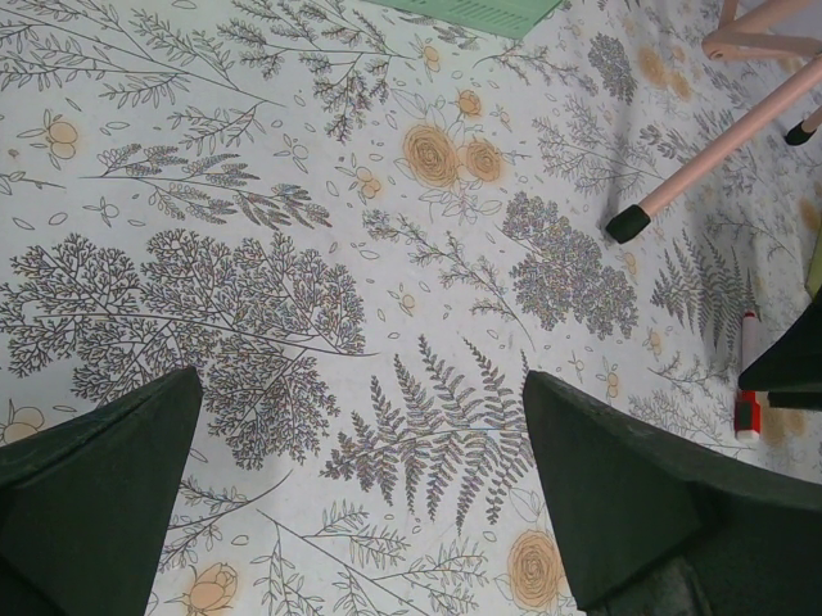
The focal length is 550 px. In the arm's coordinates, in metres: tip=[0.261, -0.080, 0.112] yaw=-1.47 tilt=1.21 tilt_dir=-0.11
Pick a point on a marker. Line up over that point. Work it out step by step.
Marker: pixel (748, 407)
Where the gripper would land: (240, 416)
Offset right in the picture ≈ 0.397 m
Offset up in the picture ≈ 0.025 m
Picture right, in the arm's axes = (cos(yaw), sin(yaw)) = (cos(-1.47), sin(-1.47)) = (0.101, -0.995)
Picture up, in the arm's axes = (-sin(yaw), cos(yaw)) = (0.995, 0.101)
Move = offset right * picture right + offset up * picture up = 0.397 * (0.101, -0.995) + 0.025 * (0.995, 0.101) = (0.065, -0.392) m
Goal = tip + move = (0.261, -0.080) + (0.065, -0.392) = (0.326, -0.472) m
Length of the move = sqrt(0.065^2 + (-0.392)^2) = 0.397 m
Lined up before the move (within 0.02 m)? 0.397 >= 0.02, so no
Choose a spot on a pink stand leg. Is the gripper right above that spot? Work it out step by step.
Pink stand leg: pixel (631, 221)
Where the gripper would land: (240, 416)
Offset right in the picture ≈ 0.256 m
Offset up in the picture ≈ 0.143 m
Picture right, in the arm's axes = (cos(yaw), sin(yaw)) = (cos(-1.47), sin(-1.47)) = (0.101, -0.995)
Picture up, in the arm's axes = (-sin(yaw), cos(yaw)) = (0.995, 0.101)
Move = offset right * picture right + offset up * picture up = 0.256 * (0.101, -0.995) + 0.143 * (0.995, 0.101) = (0.168, -0.240) m
Goal = tip + move = (0.261, -0.080) + (0.168, -0.240) = (0.429, -0.320) m
Length of the move = sqrt(0.168^2 + (-0.240)^2) = 0.293 m
Lined up (within 0.02 m)? 0.293 >= 0.02, so no
